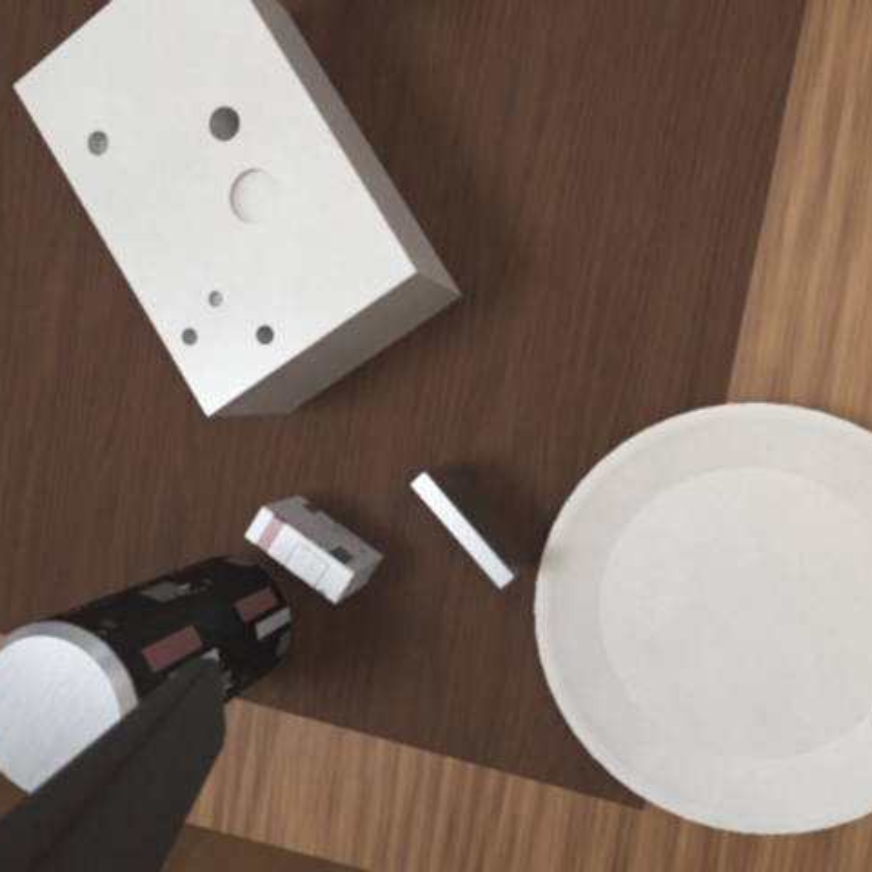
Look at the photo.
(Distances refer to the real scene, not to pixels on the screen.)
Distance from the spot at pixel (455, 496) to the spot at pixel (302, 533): 7.2 cm
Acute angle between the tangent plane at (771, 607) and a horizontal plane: 0 degrees
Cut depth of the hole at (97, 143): 0.7 cm
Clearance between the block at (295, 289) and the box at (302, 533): 4.1 cm
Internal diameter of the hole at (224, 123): 1.4 cm
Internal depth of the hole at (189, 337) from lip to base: 0.8 cm
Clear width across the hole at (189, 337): 0.8 cm
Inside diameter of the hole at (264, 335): 0.8 cm
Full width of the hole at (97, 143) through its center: 1.0 cm
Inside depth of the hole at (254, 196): 0.4 cm
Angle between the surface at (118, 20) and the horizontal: 0 degrees
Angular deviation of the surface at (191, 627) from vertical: 0 degrees
